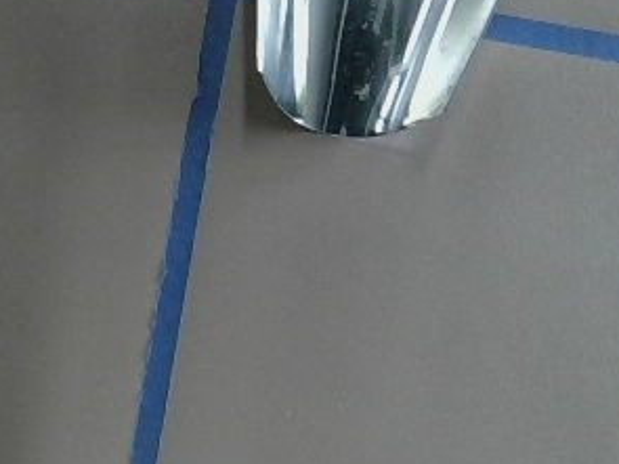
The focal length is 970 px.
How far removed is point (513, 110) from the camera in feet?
1.224

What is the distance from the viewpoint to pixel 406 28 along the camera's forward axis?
337 millimetres

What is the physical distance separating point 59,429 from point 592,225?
21.0 cm

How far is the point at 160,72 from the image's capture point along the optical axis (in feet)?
1.162

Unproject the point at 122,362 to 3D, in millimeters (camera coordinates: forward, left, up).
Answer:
(347, 68, -48)

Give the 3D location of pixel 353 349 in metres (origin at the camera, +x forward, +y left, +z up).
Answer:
(0.360, -0.016, -0.043)

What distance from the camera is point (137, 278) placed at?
1.147 feet

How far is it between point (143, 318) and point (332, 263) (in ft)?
0.237

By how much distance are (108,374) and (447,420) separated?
126 mm

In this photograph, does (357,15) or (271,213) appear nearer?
(357,15)

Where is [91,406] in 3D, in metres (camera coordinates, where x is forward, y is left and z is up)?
(0.345, 0.079, -0.064)

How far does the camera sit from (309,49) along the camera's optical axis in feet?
1.118

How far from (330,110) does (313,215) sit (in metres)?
0.040

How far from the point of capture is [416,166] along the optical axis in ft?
1.203

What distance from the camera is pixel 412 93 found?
343 millimetres

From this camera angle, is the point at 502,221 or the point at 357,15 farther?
the point at 502,221

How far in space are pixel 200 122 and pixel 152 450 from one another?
121mm

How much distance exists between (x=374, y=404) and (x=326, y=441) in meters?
0.023

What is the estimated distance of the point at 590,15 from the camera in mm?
379

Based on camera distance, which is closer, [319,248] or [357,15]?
[357,15]

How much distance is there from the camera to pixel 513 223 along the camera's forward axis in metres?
0.371
